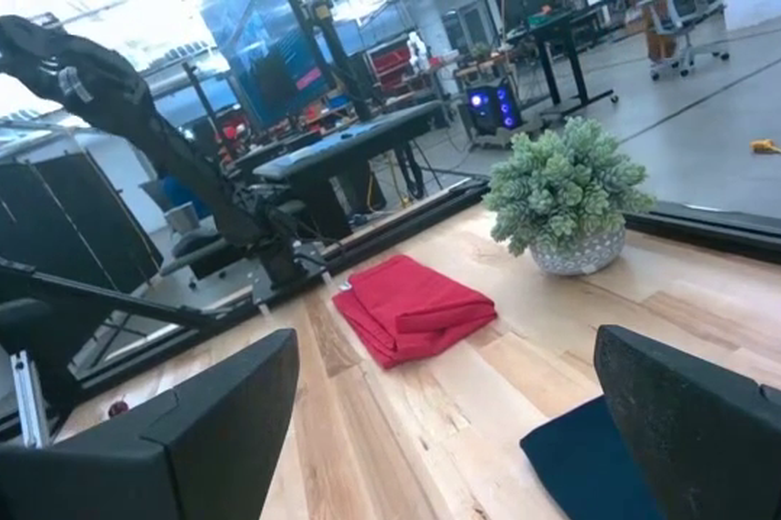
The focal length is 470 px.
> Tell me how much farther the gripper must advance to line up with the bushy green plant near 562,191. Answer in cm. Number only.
30.1
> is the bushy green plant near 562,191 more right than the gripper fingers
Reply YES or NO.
YES.
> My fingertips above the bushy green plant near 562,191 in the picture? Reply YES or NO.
NO.
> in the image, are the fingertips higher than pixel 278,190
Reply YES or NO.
NO.
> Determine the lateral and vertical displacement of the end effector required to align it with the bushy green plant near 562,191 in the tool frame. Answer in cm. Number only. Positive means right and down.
12.6, 2.9
